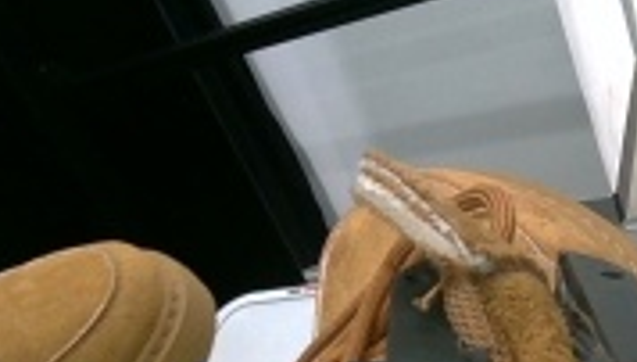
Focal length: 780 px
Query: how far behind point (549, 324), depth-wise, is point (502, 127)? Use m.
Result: Roughly 1.6 m
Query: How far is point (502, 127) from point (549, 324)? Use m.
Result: Roughly 1.7 m
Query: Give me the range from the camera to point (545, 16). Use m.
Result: Roughly 1.6 m
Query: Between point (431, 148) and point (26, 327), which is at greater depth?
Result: Point (431, 148)
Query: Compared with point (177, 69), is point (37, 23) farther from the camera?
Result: Yes
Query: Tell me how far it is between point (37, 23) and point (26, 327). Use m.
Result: Roughly 1.3 m
